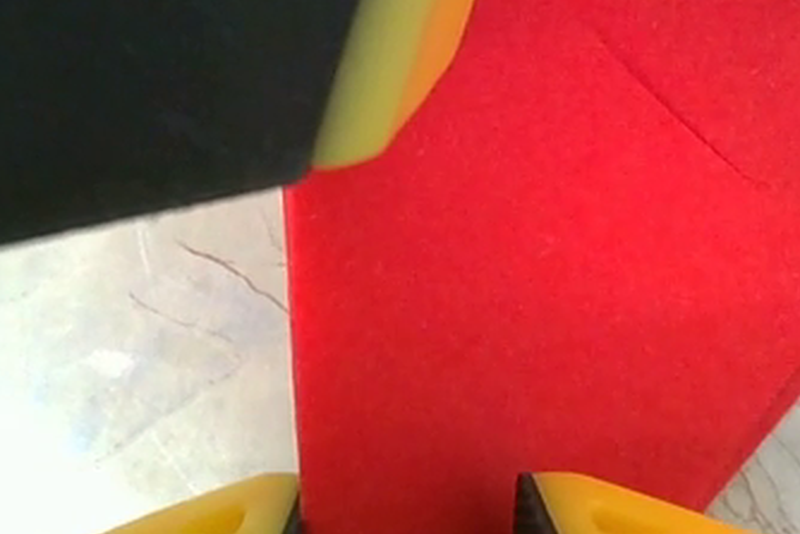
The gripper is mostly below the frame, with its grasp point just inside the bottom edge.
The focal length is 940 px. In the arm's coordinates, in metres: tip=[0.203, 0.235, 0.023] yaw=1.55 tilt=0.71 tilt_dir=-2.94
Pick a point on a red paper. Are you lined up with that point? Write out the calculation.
Red paper: at (609, 310)
Spot straight below the gripper: (429, 517)
Offset right in the picture ≈ 0.020 m
Offset up in the picture ≈ 0.020 m
Picture right, in the arm's axes = (cos(yaw), sin(yaw)) = (cos(1.55), sin(1.55)) = (0.021, 1.000)
Picture up, in the arm's axes = (-sin(yaw), cos(yaw)) = (-1.000, 0.021)
Move = offset right × picture right + offset up × picture up = 0.020 × (0.021, 1.000) + 0.020 × (-1.000, 0.021) = (-0.020, 0.020) m
New position = tip + move = (0.203, 0.235) + (-0.020, 0.020) = (0.183, 0.255) m
Length of the move = √((-0.020)² + 0.020²) = 0.028 m
Lined up (within 0.02 m)? 0.028 ≥ 0.02, so no
